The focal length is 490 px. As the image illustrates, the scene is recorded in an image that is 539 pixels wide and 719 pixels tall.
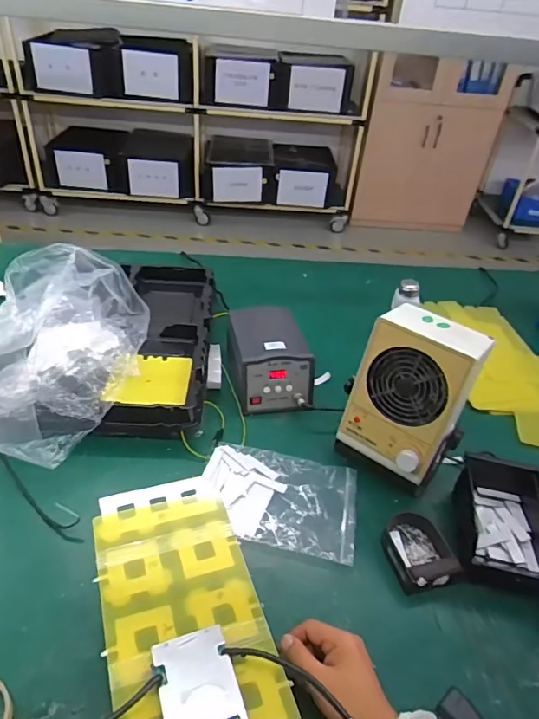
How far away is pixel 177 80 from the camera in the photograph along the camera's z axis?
2.436 m

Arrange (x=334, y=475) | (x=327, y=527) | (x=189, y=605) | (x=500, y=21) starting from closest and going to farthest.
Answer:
(x=189, y=605) < (x=500, y=21) < (x=327, y=527) < (x=334, y=475)

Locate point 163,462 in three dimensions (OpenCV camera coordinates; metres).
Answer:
(-0.163, 0.158, 0.743)

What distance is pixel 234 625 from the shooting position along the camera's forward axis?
431 mm

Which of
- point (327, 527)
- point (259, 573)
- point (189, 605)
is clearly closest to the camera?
point (189, 605)

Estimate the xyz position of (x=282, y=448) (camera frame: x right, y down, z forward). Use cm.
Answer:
(2.0, 14.7, 80.5)

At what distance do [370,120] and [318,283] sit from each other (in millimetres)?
1792

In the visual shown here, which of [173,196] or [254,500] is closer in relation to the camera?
[254,500]

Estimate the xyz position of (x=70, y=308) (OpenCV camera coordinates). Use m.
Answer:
(-0.312, -0.079, 0.765)

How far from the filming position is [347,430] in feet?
2.423

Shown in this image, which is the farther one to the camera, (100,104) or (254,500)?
(100,104)

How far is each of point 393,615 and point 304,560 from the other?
124 mm

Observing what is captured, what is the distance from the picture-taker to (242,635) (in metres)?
0.424

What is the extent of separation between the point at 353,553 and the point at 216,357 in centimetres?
43.6

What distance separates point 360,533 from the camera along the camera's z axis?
2.182 feet

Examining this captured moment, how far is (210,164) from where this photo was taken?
2.665 meters

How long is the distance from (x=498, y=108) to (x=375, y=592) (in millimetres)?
2573

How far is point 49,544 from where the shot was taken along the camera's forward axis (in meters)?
0.627

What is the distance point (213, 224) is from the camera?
112.44 inches

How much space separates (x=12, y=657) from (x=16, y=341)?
1.260ft

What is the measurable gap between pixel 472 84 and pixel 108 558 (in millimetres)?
2688

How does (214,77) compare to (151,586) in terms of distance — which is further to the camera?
(214,77)

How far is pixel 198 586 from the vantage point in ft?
1.499
